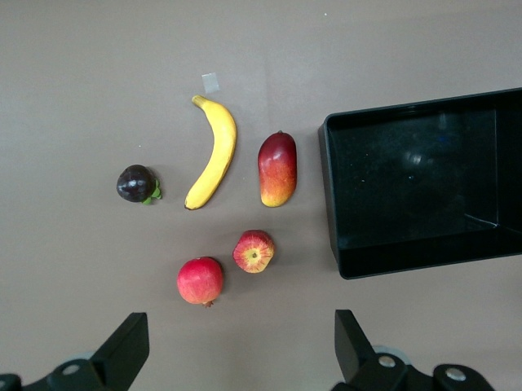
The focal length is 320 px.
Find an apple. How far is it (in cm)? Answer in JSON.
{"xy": [254, 250], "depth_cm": 51.4}
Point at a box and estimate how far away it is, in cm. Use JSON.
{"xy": [422, 175], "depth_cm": 54.5}
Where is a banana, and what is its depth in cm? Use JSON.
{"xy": [222, 122], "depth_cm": 50.9}
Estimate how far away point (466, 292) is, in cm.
58.1
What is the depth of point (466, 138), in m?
0.533
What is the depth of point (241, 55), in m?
0.517
